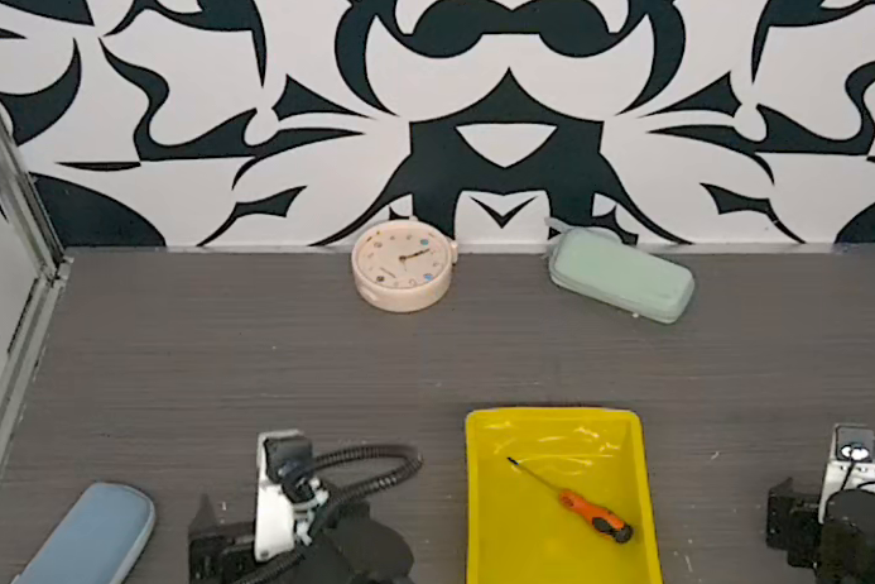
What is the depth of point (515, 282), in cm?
120.1
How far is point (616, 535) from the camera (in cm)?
95.6
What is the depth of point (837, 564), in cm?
76.8
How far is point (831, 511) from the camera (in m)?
0.763
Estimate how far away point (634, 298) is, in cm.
117.5
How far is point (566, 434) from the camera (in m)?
1.047
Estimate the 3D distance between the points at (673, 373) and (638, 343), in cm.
5.8
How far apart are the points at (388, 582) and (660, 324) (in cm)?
63.7
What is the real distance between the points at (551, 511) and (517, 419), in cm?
10.3
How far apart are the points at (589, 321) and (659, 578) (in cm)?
38.9
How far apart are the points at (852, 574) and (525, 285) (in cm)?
56.5
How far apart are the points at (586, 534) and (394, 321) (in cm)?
36.6
